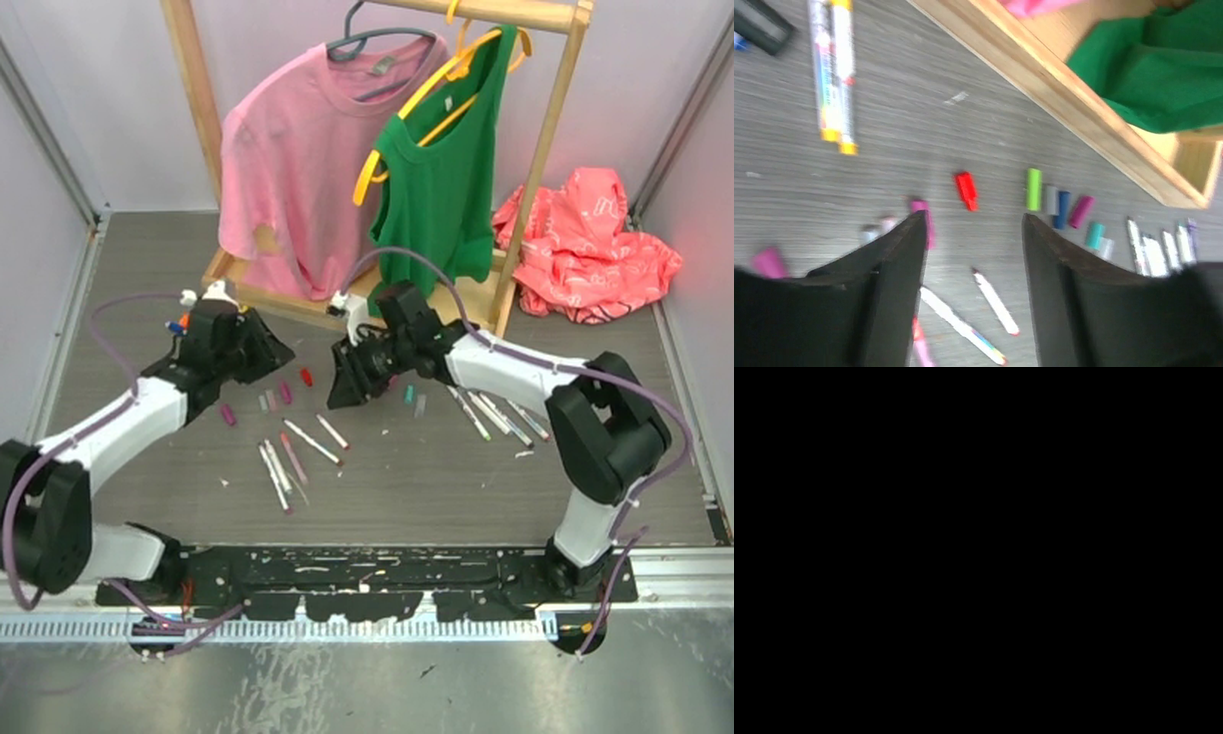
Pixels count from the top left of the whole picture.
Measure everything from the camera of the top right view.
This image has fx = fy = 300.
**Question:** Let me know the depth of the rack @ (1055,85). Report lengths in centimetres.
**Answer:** Approx. 26.1 centimetres.

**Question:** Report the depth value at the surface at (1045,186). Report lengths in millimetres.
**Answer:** Approx. 316 millimetres.

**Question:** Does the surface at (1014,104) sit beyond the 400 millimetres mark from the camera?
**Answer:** Nope.

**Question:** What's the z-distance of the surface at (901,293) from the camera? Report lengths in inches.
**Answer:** Approx. 4.0 inches.

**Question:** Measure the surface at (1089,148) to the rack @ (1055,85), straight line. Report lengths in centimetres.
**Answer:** Approx. 11.7 centimetres.

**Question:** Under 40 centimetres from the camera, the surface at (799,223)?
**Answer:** Yep.

